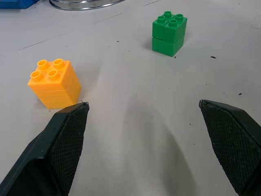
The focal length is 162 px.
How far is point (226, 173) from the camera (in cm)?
7.3
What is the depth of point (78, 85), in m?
0.169
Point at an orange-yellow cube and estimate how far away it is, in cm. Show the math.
Pixel: (54, 83)
Opposite edges: (33, 92), (75, 75)
Size in the image = √((75 - 33)² + (92 - 75)²) = 45 px
True size ≈ 4.0 cm
Depth = focal length · true size / size in the image = 162 · 4.0 / 45 = 14.4 cm
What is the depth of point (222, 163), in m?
0.077
